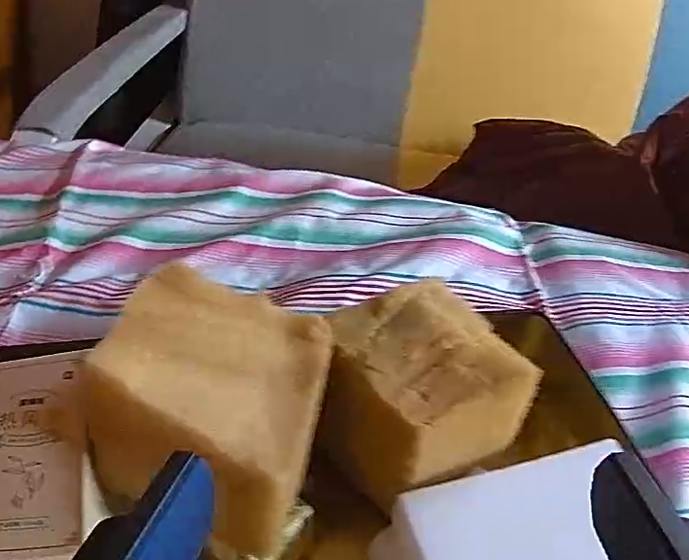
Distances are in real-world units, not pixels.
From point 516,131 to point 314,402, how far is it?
52.3 centimetres

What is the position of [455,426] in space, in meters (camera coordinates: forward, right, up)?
(0.203, 0.039, -0.052)

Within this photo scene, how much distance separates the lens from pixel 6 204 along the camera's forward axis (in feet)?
1.299

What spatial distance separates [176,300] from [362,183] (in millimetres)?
282

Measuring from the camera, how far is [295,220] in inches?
15.88

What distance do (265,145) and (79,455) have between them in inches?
30.68

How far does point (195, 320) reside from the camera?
0.204m

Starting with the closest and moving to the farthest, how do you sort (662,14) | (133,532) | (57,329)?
(133,532)
(57,329)
(662,14)

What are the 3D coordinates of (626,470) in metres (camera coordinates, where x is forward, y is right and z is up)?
(0.094, 0.050, -0.034)

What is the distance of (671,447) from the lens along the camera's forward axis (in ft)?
0.909

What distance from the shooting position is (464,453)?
0.691 feet

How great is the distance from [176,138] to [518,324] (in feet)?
2.558

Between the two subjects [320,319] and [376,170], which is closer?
[320,319]

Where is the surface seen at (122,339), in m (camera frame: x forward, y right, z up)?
(0.188, -0.074, -0.019)

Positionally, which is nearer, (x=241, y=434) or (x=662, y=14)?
(x=241, y=434)

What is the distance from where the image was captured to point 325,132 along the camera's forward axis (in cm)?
95.3

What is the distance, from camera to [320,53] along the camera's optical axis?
894mm

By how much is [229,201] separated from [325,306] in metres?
0.130

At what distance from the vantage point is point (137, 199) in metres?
0.414

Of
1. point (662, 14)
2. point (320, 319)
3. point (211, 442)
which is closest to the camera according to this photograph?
point (211, 442)

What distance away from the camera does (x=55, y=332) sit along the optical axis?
300 millimetres

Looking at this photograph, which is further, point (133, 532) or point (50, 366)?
point (50, 366)

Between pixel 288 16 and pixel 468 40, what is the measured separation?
285 mm
